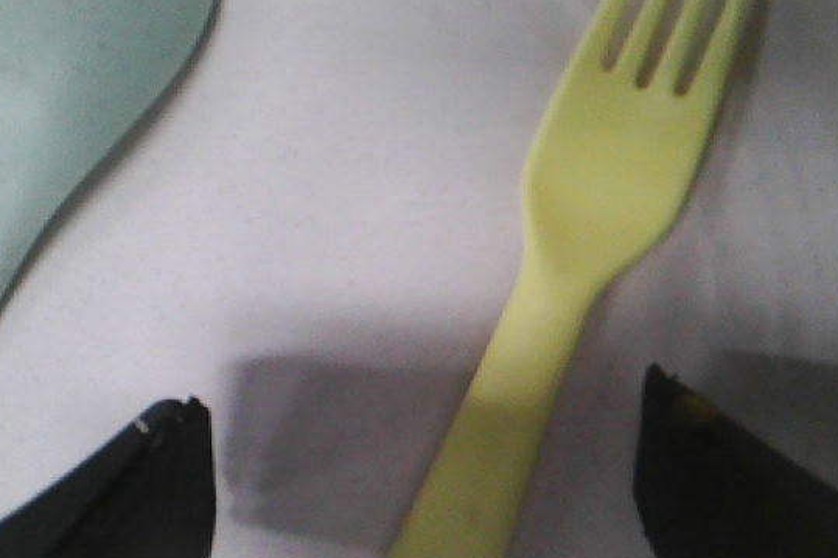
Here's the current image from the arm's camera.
Operator: With x growing to the right, is centre_x minus the spoon at pixel column 97, row 20's x greater than zero? Return JSON.
Robot: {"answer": "yes"}
Operator: Would swinging the camera left bring the fork at pixel column 616, row 153 closer to the middle of the image? Return JSON.
Robot: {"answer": "no"}
Operator: To make the spoon at pixel column 97, row 20 bump the fork at pixel column 616, row 153 by a sideways shove, should the shove go leftward or rightward, as the camera sees it? Return JSON.
Robot: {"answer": "rightward"}
Operator: After a quarter turn clockwise of the image, which of the fork at pixel column 616, row 153 or the spoon at pixel column 97, row 20 lies closer to the left edge? Return JSON.
Robot: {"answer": "the fork"}
